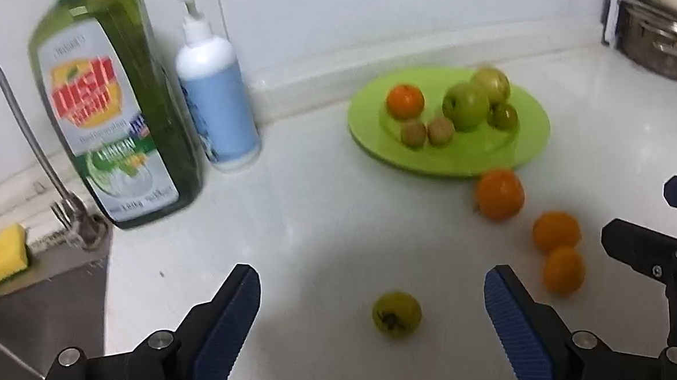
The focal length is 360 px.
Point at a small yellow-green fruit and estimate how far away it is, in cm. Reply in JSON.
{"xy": [396, 315], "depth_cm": 19.4}
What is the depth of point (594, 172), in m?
0.311
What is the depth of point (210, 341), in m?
0.074
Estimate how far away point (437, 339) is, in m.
0.203
